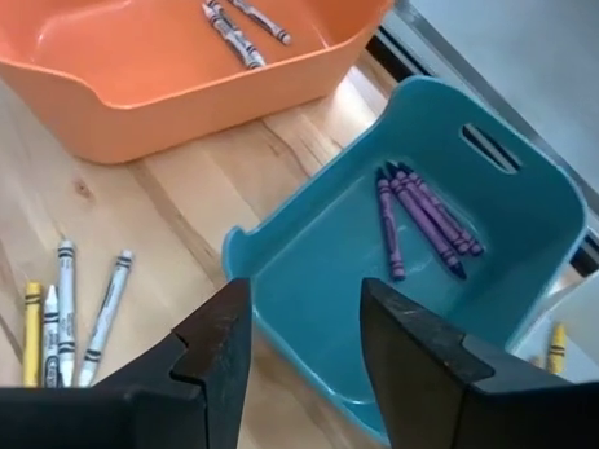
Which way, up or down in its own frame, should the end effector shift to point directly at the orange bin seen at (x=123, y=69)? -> up
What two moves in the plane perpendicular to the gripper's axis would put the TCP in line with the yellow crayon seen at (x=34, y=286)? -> 16.1 cm to the left, 6.8 cm down
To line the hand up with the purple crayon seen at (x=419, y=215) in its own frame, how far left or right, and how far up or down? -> 9.8 cm to the right, 4.4 cm down
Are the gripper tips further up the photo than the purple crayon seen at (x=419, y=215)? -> no
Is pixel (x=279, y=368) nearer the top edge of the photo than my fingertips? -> no
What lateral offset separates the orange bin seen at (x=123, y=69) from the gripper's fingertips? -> 13.3 cm to the left
